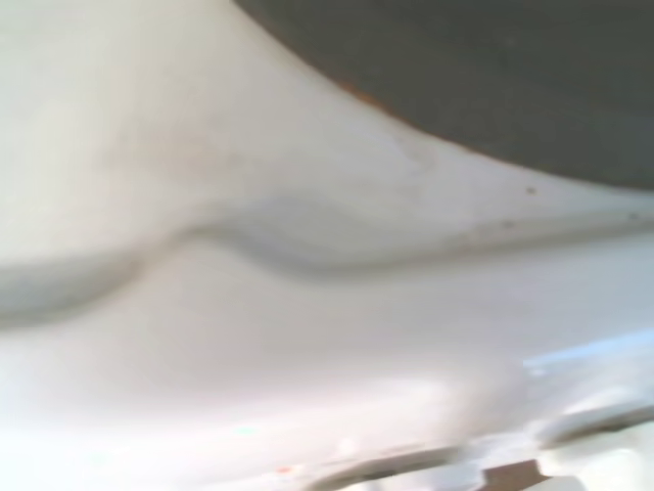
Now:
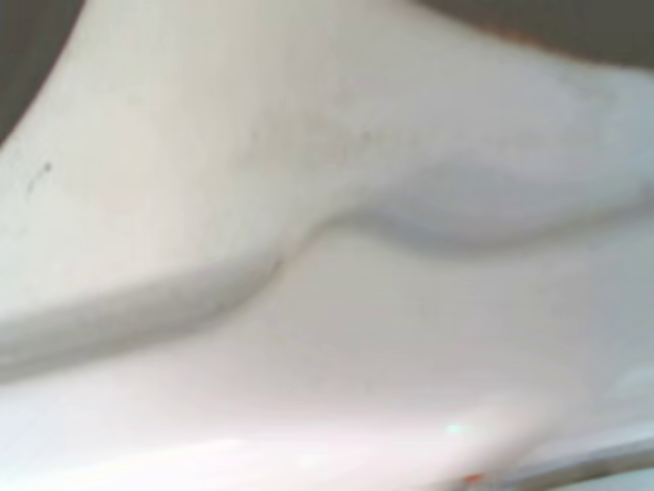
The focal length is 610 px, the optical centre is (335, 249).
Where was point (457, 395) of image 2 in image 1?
[288, 392]
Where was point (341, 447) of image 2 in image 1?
[179, 436]
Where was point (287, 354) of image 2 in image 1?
[140, 348]
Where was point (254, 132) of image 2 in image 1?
[126, 138]
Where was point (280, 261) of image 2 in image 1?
[138, 261]
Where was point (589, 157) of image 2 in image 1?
[411, 206]
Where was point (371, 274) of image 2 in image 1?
[227, 283]
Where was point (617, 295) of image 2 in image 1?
[421, 318]
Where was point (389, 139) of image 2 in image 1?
[253, 165]
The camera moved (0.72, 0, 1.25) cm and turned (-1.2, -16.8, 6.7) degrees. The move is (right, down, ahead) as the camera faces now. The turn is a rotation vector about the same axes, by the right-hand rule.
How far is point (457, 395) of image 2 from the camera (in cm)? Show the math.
In image 1: (288, 392)
Lens distortion: small
With the camera's turn undone = (288, 392) rotated by (1.2, 16.8, -6.7) degrees = (485, 376)
Shift in x = 485 - 457 = 28 px
Pixels from centre = 485 - 335 = 150 px
Depth = (focal length × move right - pixels from centre × move ahead) / shift = (610 × 0.72 - 150 × 1.25) / 28 = (439.2 - 187.5) / 28 = 251.7 / 28 = 9.0 cm
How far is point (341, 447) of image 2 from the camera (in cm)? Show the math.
In image 1: (179, 436)
Lens distortion: small
With the camera's turn undone = (179, 436) rotated by (1.2, 16.8, -6.7) degrees = (382, 424)
Shift in x = 382 - 341 = 41 px
Pixels from centre = 382 - 335 = 47 px
Depth = (focal length × move right - pixels from centre × move ahead) / shift = (610 × 0.72 - 47 × 1.25) / 41 = (439.2 - 58.75) / 41 = 380.45 / 41 = 9.3 cm
